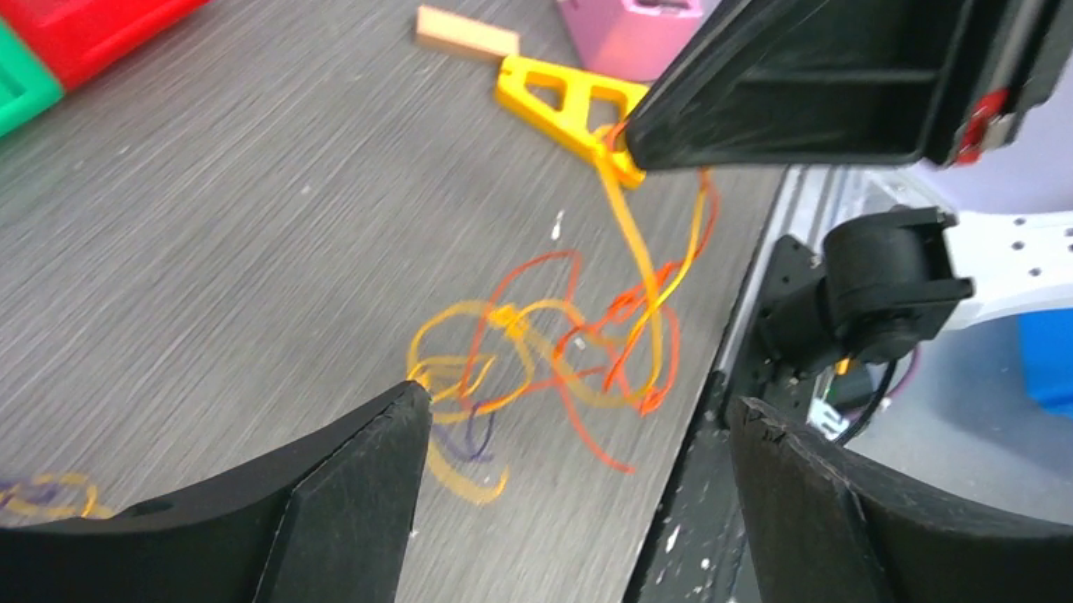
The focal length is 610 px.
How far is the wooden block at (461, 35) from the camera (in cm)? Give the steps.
True span ≈ 7.4 cm
Opposite edges: (417, 24), (518, 49)
Apparent span = sqrt((518 - 417)^2 + (49 - 24)^2) = 104 px
Depth = focal length * true span / apparent span = 610 * 7.4 / 104 = 43.4 cm
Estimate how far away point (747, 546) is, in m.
0.41
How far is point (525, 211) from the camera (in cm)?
42.8
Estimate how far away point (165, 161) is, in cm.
33.3
